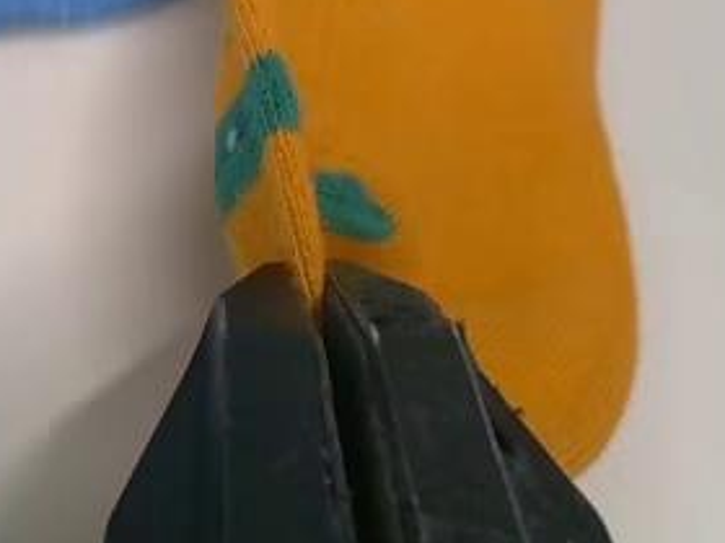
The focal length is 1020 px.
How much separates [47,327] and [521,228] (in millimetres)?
66

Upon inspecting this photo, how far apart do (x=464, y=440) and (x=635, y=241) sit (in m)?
0.108

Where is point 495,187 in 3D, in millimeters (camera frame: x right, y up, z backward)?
(18, 12, -149)

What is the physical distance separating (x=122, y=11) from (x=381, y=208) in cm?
5.9

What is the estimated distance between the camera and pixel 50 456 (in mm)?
120

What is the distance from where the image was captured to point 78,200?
0.461 feet

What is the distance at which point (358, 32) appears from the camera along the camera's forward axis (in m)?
0.152

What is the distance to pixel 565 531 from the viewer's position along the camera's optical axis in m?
0.067

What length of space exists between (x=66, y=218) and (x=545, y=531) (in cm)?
9.2

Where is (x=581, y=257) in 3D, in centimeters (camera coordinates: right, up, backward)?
(3.0, 0.2, -15.2)

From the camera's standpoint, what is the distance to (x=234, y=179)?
11.4cm

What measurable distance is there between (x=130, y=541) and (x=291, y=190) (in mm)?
45

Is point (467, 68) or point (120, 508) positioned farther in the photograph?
point (467, 68)

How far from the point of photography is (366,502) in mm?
68

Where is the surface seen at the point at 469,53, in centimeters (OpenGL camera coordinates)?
(1.6, 3.4, -16.1)

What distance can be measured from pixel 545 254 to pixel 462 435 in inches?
3.21

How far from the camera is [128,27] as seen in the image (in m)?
0.160

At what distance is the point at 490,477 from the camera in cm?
6.8

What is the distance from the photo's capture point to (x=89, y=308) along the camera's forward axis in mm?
132
